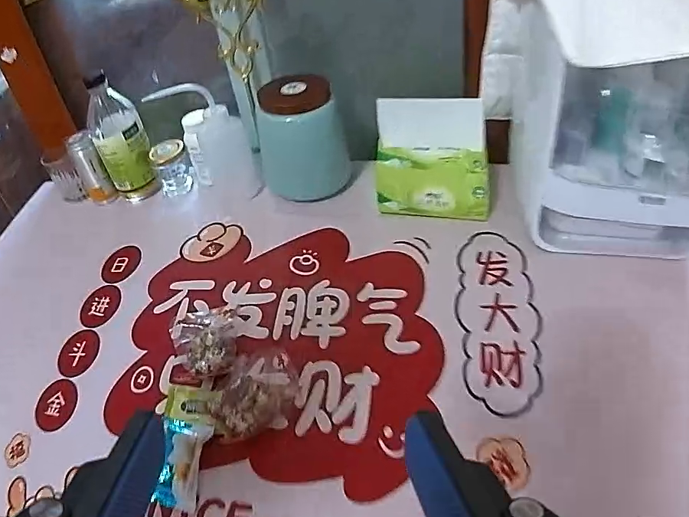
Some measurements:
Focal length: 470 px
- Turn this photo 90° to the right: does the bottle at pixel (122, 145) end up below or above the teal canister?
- Above.
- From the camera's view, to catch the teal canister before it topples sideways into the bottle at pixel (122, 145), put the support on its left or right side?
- Left.
